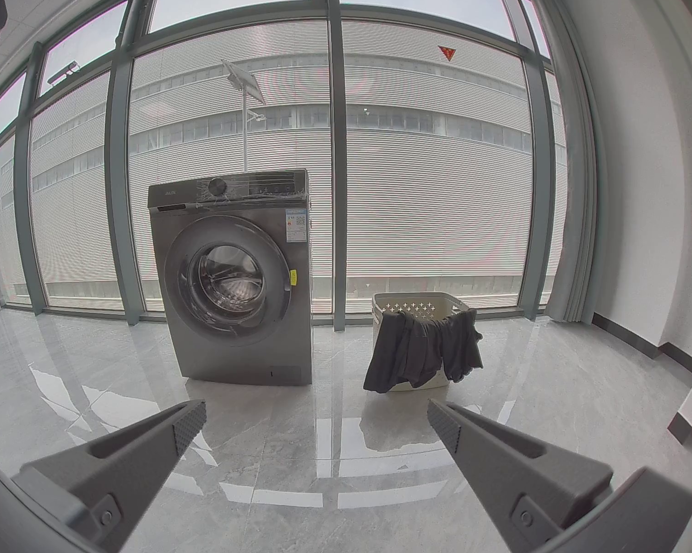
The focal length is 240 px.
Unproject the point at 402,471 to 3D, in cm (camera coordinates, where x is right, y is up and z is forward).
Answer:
(18.3, -56.4, 57.1)

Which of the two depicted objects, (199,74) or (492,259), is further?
(492,259)

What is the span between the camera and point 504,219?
1541 mm

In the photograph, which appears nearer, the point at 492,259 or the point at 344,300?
the point at 344,300

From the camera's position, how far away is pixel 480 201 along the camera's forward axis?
1.485 m

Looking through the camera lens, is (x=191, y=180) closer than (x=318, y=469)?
No

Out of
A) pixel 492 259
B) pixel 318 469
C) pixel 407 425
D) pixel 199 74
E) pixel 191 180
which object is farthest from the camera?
pixel 492 259

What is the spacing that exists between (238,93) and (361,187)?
37.63 inches

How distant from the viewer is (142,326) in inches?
49.69

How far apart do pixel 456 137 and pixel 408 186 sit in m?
0.479

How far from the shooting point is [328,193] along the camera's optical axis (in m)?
1.340

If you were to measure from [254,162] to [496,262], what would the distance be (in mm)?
1767

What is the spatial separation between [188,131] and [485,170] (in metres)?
1.931

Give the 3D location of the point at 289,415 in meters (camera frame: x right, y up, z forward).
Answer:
(-0.192, -0.505, 0.763)

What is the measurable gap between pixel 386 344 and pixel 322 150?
110.8 centimetres

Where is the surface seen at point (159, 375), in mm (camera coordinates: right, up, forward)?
(-860, -469, 848)

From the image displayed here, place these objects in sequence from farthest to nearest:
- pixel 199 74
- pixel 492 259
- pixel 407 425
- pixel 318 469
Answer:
pixel 492 259
pixel 199 74
pixel 407 425
pixel 318 469

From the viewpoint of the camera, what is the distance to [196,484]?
0.439 m

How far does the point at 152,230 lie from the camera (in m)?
0.676

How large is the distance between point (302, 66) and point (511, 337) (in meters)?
2.088

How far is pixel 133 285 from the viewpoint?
1263 mm

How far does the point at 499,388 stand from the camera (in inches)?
35.81

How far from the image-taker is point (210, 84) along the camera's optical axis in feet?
3.531
